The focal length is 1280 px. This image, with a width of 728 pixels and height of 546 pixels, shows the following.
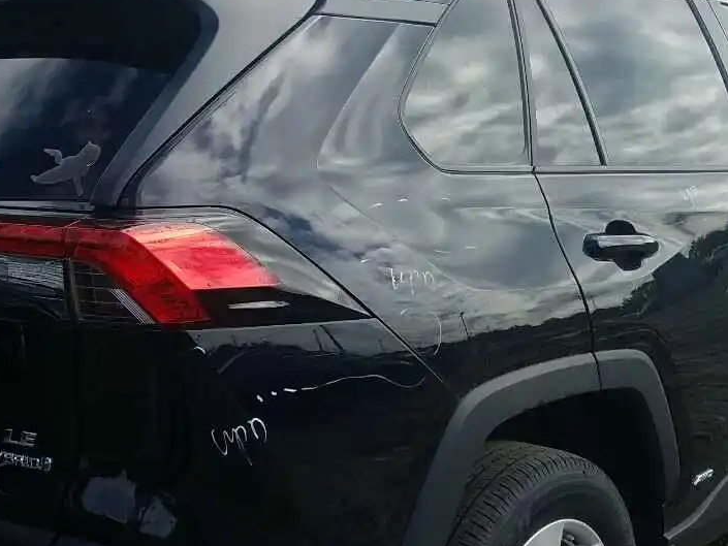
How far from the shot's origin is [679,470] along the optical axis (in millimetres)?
3180

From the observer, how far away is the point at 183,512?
7.06 ft

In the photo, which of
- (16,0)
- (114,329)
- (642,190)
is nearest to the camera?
(114,329)

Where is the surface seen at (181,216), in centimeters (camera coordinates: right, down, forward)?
(-31, -10, 220)

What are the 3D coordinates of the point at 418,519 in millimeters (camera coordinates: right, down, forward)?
(104, 469, 2428)

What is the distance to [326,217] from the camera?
236cm

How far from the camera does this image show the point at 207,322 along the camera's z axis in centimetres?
216

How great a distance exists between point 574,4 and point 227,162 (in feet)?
4.31

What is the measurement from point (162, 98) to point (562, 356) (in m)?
1.02

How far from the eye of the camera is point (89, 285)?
6.97ft

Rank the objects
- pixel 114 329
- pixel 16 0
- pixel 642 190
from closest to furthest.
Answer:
pixel 114 329 < pixel 16 0 < pixel 642 190

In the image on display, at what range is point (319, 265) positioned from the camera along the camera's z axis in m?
2.31

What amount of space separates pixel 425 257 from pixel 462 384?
258 mm

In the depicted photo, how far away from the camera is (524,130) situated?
9.60 ft

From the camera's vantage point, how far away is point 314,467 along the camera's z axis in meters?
2.27

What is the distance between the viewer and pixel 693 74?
3.59m

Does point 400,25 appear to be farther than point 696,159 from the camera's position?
No

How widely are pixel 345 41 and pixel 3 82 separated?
2.22ft

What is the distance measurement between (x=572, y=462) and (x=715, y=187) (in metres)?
0.97

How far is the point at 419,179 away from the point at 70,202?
2.36 feet

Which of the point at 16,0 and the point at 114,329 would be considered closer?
the point at 114,329

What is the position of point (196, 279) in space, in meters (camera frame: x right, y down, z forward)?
(-0.28, 0.01, 2.15)
